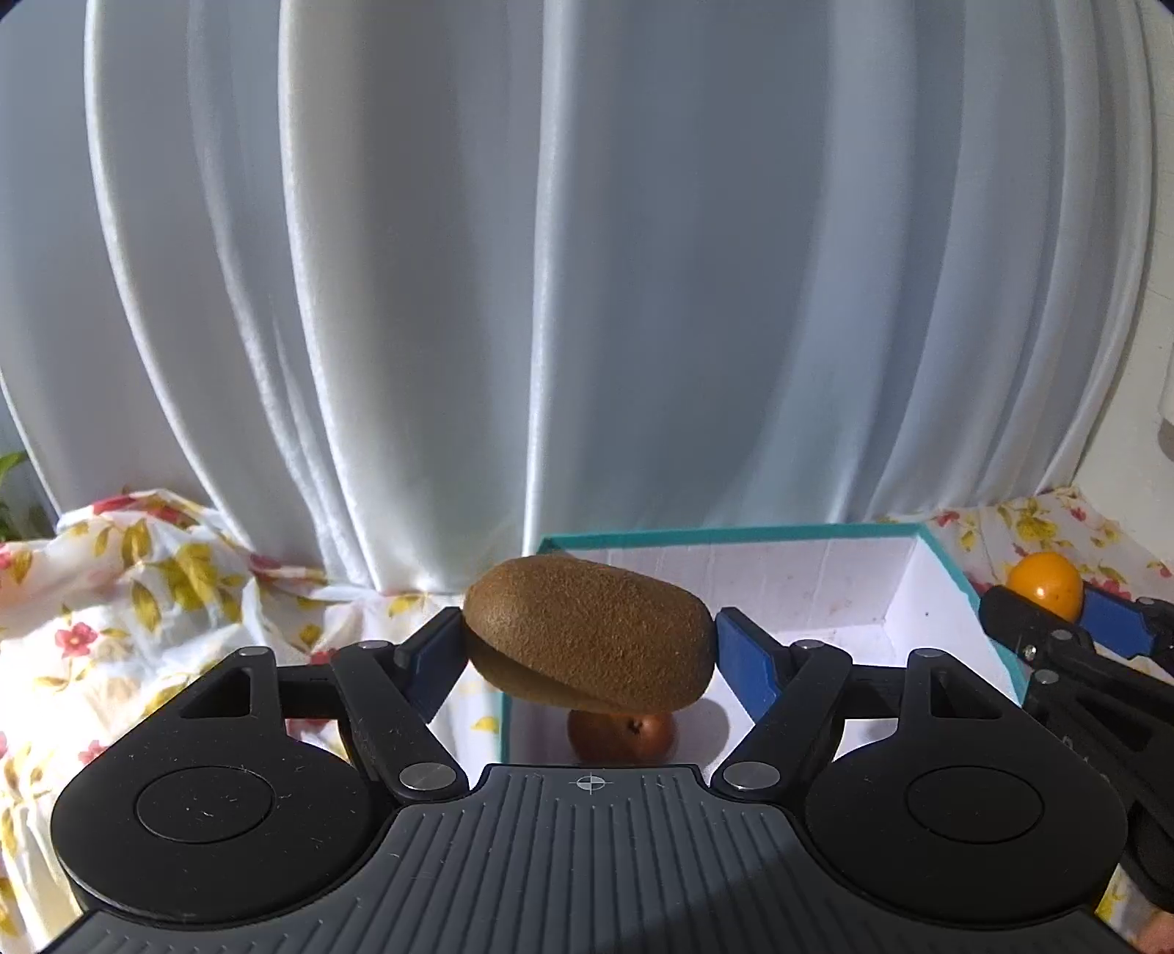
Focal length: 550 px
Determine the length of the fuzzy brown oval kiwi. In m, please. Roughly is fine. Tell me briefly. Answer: I'd say 0.07 metres.
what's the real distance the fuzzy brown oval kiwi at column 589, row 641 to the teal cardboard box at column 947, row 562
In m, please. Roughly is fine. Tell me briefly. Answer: Estimated: 0.32 metres.
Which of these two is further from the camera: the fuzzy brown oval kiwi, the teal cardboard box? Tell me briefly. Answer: The teal cardboard box is farther.
